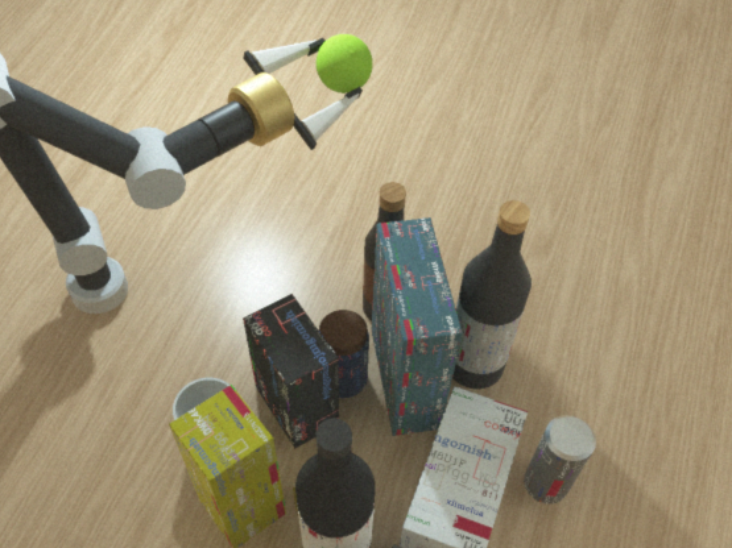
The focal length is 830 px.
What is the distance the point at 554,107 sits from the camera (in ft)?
4.440

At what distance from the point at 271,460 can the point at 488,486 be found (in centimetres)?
24.9

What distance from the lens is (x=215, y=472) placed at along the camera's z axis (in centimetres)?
75.5

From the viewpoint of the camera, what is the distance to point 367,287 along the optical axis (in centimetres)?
105.4

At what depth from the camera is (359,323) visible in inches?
37.78

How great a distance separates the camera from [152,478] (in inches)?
38.03

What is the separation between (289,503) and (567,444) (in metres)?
0.326

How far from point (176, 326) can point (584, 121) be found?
28.27 inches

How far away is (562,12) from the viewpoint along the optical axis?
1.496 m

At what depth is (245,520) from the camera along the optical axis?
2.878 feet

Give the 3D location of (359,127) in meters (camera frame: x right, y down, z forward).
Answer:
(-0.011, -0.232, 1.319)

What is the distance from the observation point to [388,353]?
3.114ft

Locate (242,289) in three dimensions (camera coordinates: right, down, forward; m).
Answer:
(-0.170, 0.021, 1.131)

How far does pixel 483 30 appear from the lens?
146.3 cm

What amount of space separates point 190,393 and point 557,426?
418 mm

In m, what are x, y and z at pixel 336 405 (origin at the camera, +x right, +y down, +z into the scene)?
(-0.034, 0.155, 0.968)

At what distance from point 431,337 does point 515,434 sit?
18.9 cm
